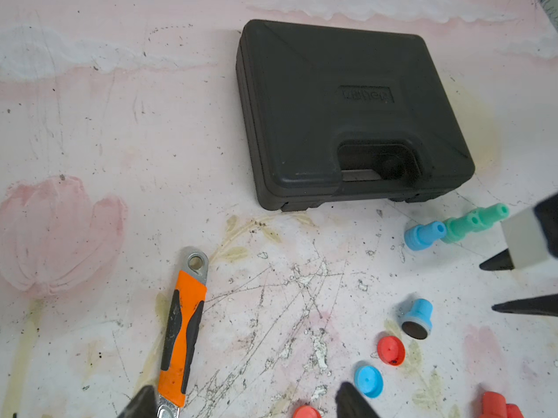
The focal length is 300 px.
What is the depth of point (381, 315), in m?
0.310
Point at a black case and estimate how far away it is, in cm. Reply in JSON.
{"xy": [351, 126], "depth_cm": 29.1}
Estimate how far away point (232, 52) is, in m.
0.375
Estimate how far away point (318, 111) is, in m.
0.289
